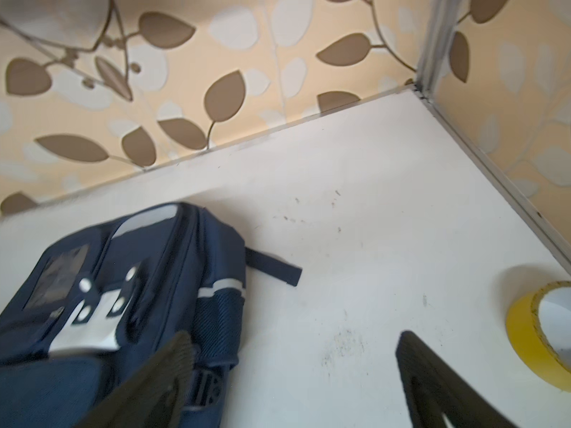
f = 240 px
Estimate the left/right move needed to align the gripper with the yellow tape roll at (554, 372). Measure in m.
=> 0.250 m right.
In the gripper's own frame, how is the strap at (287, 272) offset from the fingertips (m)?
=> 0.005 m left, 0.152 m down and 0.224 m forward.
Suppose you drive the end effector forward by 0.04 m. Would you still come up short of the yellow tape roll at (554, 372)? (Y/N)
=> Y.
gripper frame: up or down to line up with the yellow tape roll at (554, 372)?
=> Down.
